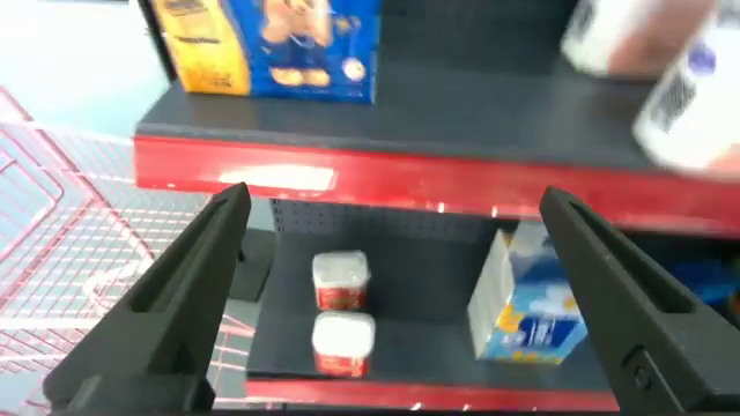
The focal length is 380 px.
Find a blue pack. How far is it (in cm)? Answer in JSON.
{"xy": [309, 38], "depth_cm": 28.2}
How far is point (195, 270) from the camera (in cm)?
8.8
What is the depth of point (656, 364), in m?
0.07
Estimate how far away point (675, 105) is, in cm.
26.8
